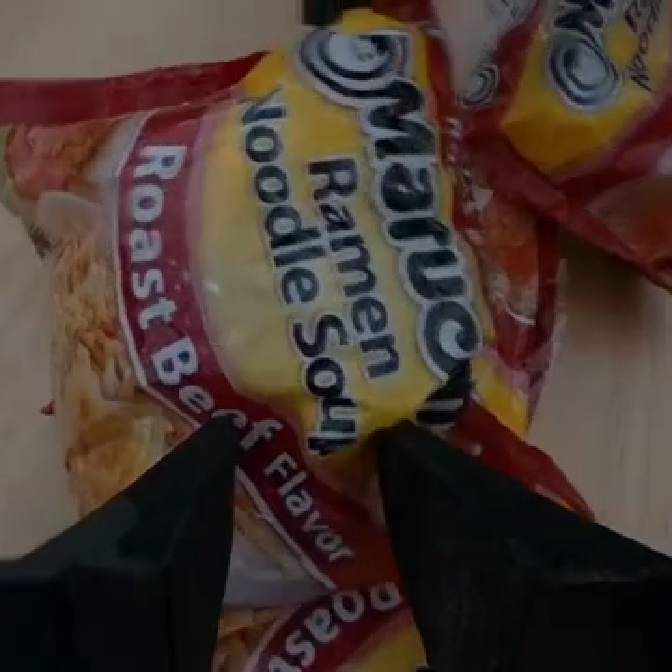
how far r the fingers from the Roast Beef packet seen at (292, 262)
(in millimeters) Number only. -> 35
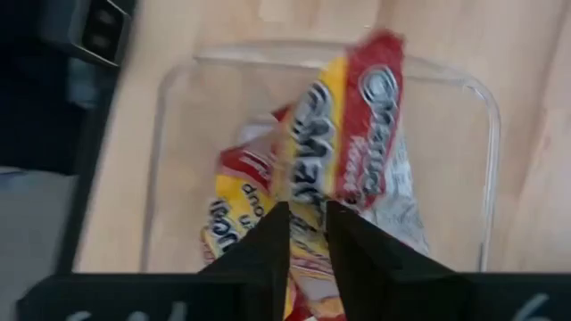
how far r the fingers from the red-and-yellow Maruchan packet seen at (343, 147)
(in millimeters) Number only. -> 27
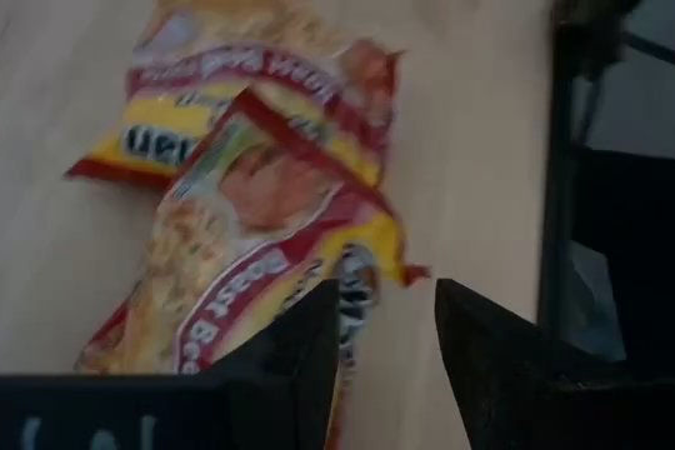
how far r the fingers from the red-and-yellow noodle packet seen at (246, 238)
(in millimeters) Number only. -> 70
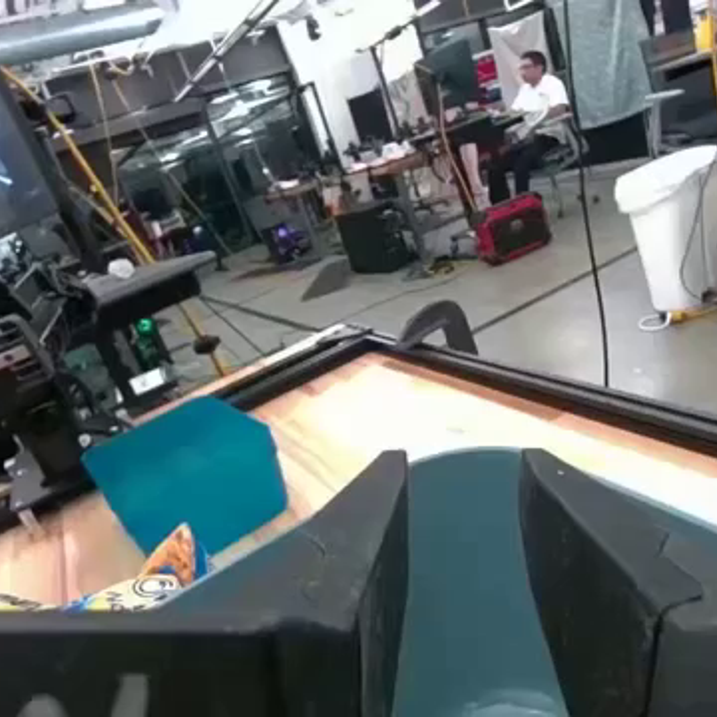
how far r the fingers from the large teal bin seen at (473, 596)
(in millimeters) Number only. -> 182
